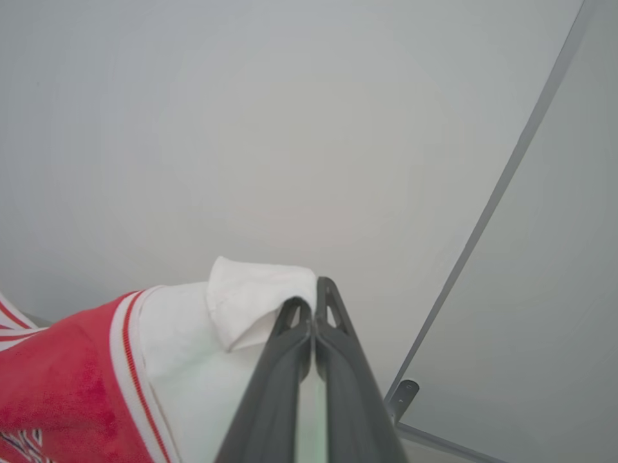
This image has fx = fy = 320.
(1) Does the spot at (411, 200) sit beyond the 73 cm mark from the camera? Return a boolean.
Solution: false
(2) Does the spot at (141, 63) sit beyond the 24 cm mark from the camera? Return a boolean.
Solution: true
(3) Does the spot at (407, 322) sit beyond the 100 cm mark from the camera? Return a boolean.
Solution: false
